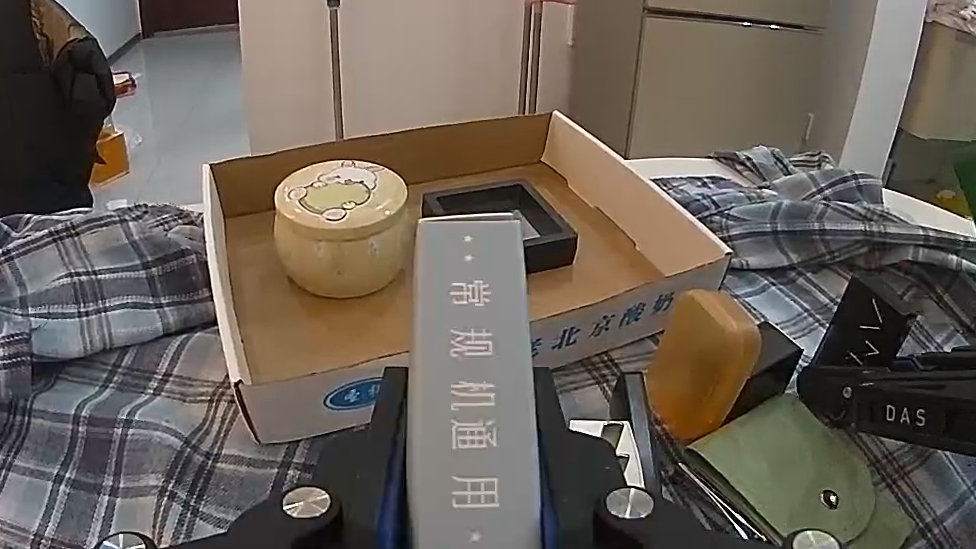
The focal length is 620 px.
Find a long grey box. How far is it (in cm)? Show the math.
Pixel: (470, 412)
Endpoints: (409, 407), (535, 403)
Span in pixels = √((535 − 409)² + (407 − 403)²) = 126 px
Actual span ≈ 1.9 cm
Depth = focal length × actual span ÷ span in pixels = 620 × 1.9 ÷ 126 = 9.3 cm
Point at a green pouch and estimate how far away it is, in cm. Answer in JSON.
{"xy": [798, 482], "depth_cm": 20.6}
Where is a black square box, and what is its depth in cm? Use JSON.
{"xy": [552, 246], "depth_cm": 33.5}
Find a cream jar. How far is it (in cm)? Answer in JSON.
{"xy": [340, 232], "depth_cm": 28.7}
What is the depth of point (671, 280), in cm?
27.5
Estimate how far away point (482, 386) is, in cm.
9.3
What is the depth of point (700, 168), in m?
0.493
